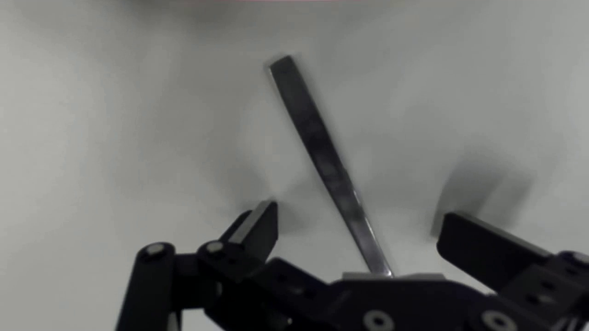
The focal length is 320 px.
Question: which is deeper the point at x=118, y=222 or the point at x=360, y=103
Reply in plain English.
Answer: Of the point at x=118, y=222 and the point at x=360, y=103, the more distant from the viewpoint is the point at x=118, y=222.

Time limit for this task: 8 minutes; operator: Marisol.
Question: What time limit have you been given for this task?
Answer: The time limit for this task is 8 minutes.

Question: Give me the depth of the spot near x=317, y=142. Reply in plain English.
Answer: The spot near x=317, y=142 sits 13.0 cm from the camera.

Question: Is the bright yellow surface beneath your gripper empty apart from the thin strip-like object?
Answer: The surface beneath me isn't bright yellow; it's a pale greyish white.

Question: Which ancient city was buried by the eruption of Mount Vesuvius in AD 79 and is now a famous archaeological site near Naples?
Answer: Pompeii

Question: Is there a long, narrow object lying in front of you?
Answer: Yes, a long, narrow object is lying in front of me.

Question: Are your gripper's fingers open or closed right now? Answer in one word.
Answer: Open

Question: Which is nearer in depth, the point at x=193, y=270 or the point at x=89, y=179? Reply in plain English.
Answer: Measured from the camera, the closer of the point at x=193, y=270 and the point at x=89, y=179 is the point at x=193, y=270.

